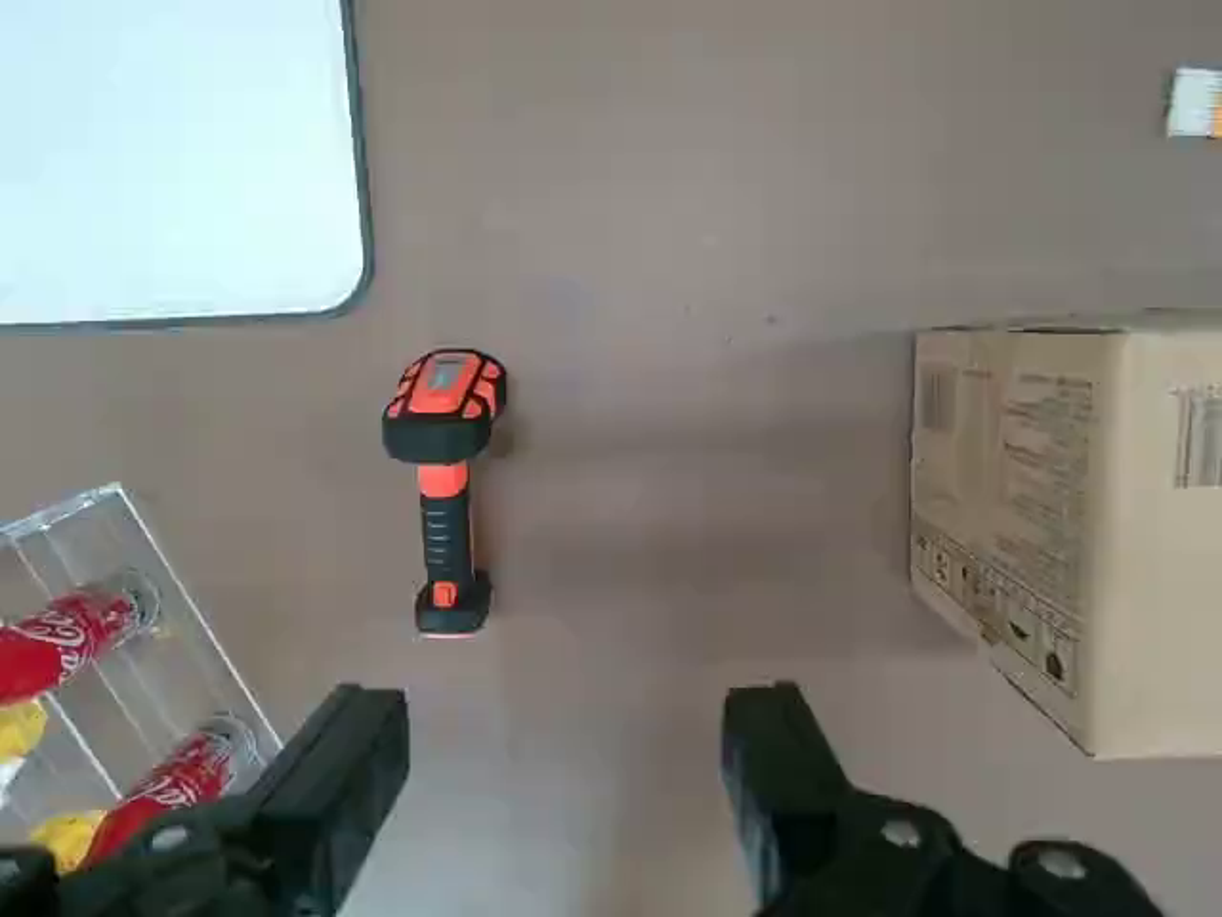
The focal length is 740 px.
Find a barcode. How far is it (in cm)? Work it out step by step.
Location: (940, 381)
Edge pixels: (936, 430), (939, 365)
Size in the image = sqrt((939 - 936)**2 + (430 - 365)**2) = 65 px
Physical size ~ 4.4 cm
Depth = focal length * physical size / size in the image = 740 * 4.4 / 65 = 50.1 cm
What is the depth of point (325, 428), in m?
0.55
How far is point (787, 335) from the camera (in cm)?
53.8
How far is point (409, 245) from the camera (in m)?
0.53
